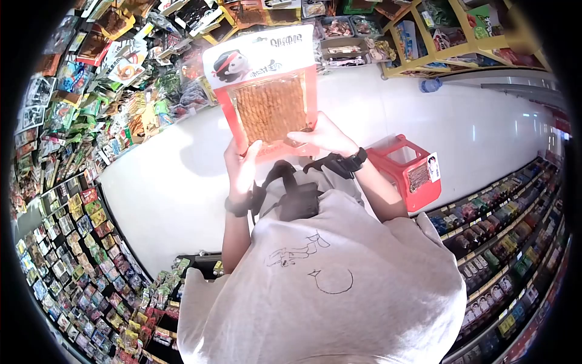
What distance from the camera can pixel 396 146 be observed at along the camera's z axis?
3.899 ft

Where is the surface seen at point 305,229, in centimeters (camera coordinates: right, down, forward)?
(2.0, 7.5, 31.7)

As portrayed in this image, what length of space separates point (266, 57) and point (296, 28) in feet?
0.219

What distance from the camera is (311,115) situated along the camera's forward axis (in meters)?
0.345

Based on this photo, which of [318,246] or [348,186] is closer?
[318,246]

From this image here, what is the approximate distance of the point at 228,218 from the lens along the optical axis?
394 millimetres

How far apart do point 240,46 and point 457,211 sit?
189.4cm

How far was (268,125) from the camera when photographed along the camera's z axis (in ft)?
1.153

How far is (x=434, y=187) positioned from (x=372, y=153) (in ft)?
1.698

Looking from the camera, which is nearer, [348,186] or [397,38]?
[348,186]

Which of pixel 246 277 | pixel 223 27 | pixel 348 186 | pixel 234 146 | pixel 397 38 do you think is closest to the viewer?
pixel 246 277

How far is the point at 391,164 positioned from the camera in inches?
39.88

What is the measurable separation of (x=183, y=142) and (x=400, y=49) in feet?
5.777

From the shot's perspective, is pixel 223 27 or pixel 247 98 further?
pixel 223 27

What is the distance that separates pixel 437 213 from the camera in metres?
1.361

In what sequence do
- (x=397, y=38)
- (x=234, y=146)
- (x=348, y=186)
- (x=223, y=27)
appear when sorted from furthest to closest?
(x=397, y=38) → (x=223, y=27) → (x=348, y=186) → (x=234, y=146)

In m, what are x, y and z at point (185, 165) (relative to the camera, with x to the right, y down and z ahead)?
(-0.971, -0.181, 1.472)

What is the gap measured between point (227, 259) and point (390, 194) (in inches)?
16.01

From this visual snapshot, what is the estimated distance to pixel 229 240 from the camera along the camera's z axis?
402 millimetres

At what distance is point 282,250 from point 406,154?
137.1 centimetres

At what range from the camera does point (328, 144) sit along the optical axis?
353 millimetres

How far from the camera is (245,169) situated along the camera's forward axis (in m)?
0.356

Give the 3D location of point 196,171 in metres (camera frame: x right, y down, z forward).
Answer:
(-0.841, -0.120, 1.451)
